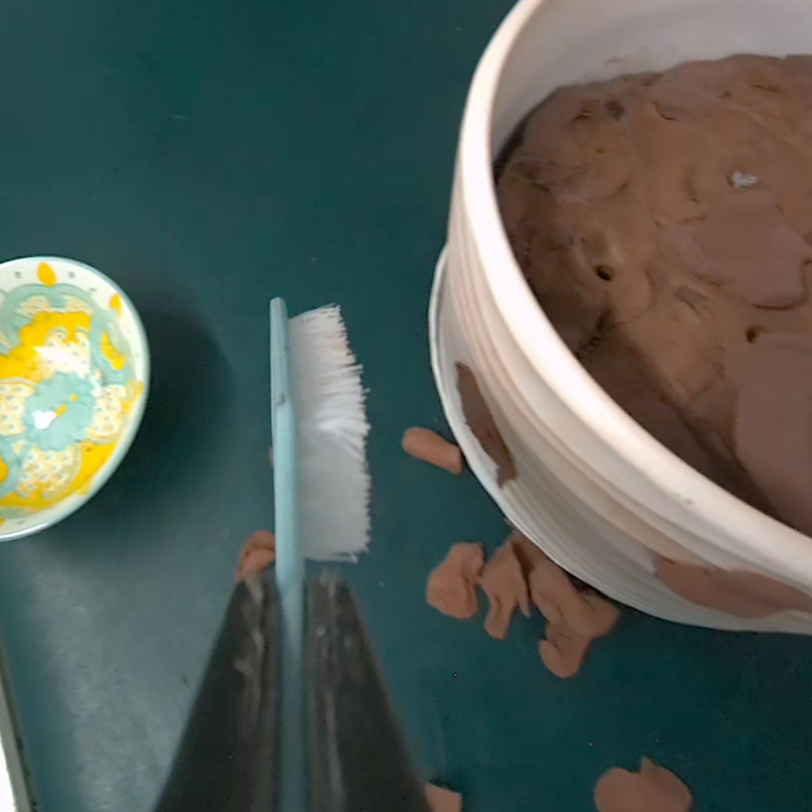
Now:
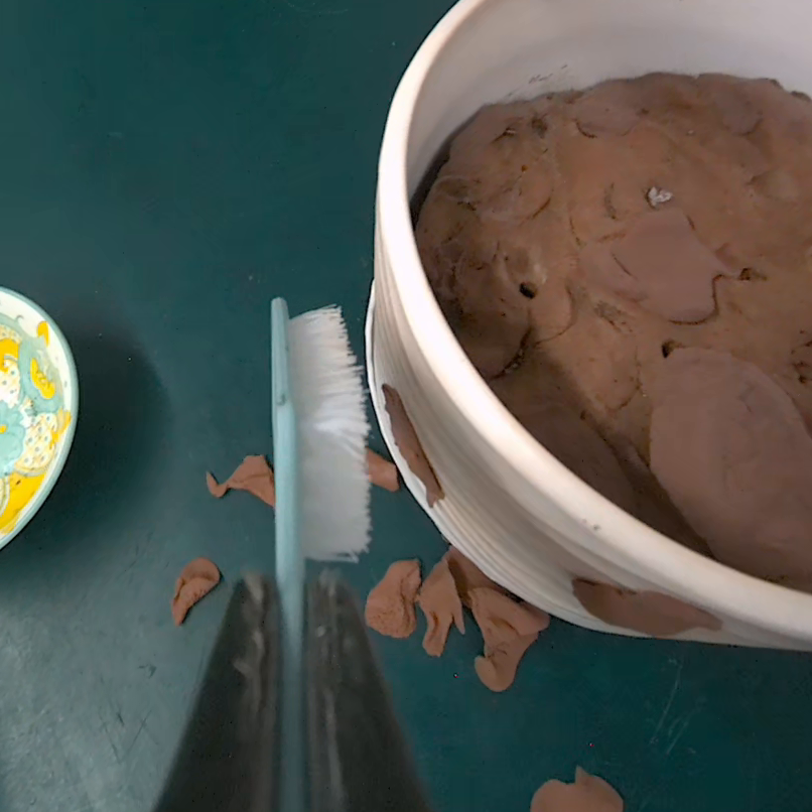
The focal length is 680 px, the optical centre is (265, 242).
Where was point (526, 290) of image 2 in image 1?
[602, 272]
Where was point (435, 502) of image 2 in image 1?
[504, 482]
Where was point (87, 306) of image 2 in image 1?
[155, 283]
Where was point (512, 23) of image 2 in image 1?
[596, 0]
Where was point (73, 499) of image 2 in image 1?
[143, 467]
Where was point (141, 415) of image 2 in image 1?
[206, 390]
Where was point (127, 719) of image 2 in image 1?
[192, 681]
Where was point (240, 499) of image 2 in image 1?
hidden
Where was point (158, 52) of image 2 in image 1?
[223, 38]
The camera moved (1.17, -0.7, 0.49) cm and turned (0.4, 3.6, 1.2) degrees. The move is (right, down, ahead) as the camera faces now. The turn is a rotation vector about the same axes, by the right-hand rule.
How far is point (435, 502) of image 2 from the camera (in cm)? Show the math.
Same point in image 1: (504, 482)
Lens distortion: small, but non-square pixels can throw off triangulation
Depth by eye ≈ 23.1 cm
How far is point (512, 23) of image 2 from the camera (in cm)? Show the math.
Same point in image 1: (596, 0)
Lens distortion: small, but non-square pixels can throw off triangulation
Depth by eye ≈ 24.1 cm
